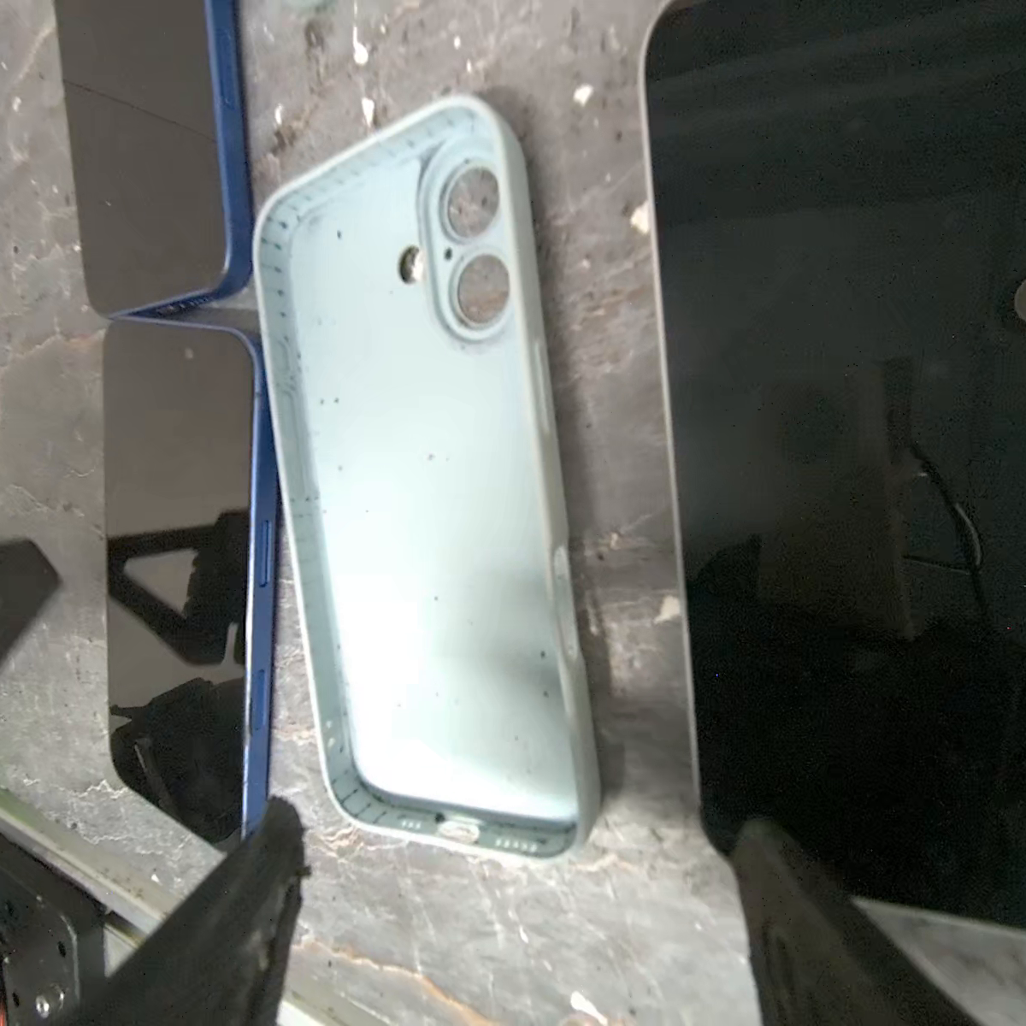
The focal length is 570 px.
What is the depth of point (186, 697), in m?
0.185
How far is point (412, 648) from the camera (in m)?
0.144
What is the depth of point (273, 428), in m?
0.153
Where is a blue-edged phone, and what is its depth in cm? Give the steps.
Location: (188, 415)
Opposite edges: (188, 322), (197, 832)
Size in the image = √((197 - 188)² + (832 - 322)²) = 510 px
Real size ≈ 15.1 cm
Distance = focal length × real size / size in the image = 570 × 15.1 / 510 = 16.9 cm
